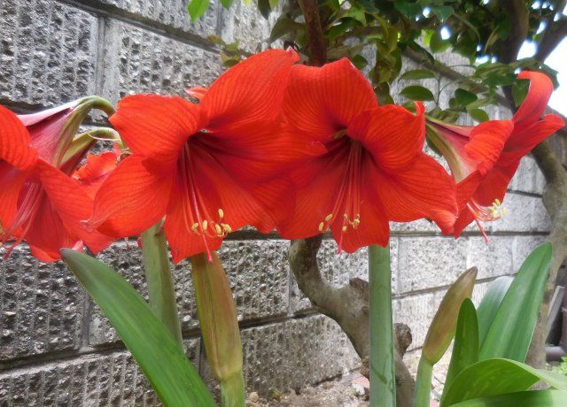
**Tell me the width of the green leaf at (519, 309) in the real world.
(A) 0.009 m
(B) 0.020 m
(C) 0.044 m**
(C)

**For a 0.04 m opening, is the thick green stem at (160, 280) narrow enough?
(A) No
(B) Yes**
(B)

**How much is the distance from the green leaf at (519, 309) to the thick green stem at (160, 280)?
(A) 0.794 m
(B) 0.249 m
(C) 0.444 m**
(C)

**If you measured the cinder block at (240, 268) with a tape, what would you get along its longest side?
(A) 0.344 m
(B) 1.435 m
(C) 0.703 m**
(A)

